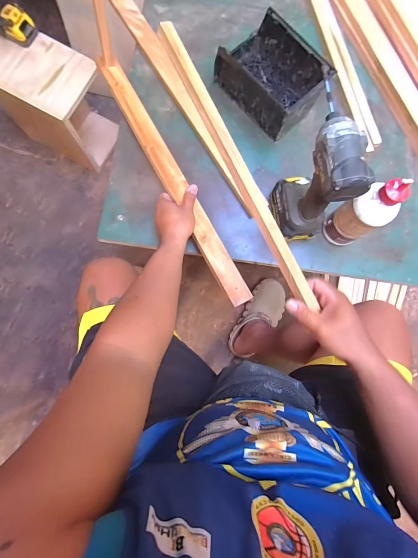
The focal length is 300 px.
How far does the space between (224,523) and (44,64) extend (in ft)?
3.40

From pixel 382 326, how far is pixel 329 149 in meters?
0.39

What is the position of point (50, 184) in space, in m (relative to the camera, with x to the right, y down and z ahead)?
(-0.563, -0.335, 1.057)

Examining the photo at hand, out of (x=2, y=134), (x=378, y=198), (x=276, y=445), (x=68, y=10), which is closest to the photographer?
(x=276, y=445)

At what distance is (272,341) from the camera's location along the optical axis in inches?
31.67

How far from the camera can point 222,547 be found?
0.610 feet

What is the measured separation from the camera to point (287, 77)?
0.62m

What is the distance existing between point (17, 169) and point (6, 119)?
0.18 meters

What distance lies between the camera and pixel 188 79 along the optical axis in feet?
1.37

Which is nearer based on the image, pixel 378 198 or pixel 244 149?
pixel 378 198

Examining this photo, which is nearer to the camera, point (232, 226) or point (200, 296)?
point (232, 226)

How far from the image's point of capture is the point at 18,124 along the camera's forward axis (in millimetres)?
1042

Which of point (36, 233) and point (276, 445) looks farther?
point (36, 233)

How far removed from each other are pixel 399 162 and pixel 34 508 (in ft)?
2.60

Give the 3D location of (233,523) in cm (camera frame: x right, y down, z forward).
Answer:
(1.7, 16.7, 20.5)

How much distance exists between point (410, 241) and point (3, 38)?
1.12 meters

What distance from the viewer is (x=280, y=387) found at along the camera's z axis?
437 millimetres

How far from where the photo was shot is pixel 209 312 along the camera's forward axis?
1.03 meters

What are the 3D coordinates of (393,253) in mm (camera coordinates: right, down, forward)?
(384, -53, 619)

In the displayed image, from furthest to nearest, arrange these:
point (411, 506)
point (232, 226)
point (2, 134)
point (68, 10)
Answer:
point (2, 134), point (68, 10), point (232, 226), point (411, 506)

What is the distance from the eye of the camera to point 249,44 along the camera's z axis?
622 mm

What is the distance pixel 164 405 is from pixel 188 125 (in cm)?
54.4

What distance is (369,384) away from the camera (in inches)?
14.92
